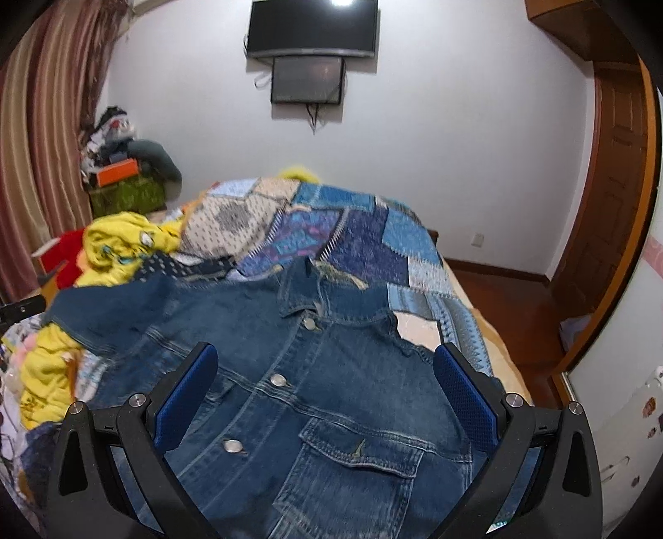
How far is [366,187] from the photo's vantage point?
1.47 m

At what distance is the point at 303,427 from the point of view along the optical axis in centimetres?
24.2

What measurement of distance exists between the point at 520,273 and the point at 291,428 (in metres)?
2.13

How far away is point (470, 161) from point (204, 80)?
174.0 cm

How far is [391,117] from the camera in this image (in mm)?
1217

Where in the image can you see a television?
(313, 27)

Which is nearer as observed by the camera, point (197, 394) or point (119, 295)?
point (197, 394)

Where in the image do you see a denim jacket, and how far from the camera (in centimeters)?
(314, 373), 30.6 centimeters

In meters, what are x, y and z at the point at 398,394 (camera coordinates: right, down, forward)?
(0.096, 0.153, 0.290)

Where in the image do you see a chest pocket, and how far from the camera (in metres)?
(356, 452), 0.214 metres

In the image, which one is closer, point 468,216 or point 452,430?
point 452,430

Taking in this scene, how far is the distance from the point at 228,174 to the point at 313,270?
138.5 cm

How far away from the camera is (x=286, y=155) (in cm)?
140.9

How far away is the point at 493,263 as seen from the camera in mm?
1620

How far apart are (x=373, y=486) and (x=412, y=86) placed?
1616 millimetres

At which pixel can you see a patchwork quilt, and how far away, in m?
(365, 236), 0.643 m

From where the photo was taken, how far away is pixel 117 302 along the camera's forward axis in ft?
1.17

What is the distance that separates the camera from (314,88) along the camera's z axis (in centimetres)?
110.9

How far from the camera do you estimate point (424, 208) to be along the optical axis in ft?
4.89

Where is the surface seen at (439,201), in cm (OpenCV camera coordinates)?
(73.4, -45.3, 145.0)
